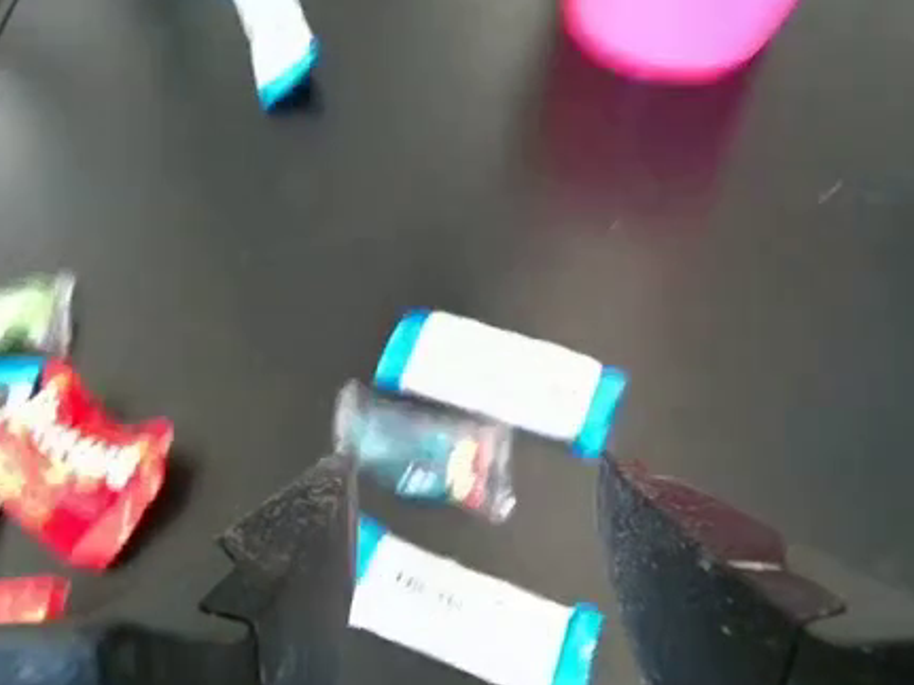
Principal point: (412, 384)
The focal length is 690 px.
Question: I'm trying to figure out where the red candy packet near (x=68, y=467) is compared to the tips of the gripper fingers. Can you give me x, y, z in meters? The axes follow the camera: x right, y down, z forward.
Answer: (-0.132, 0.014, 0.138)

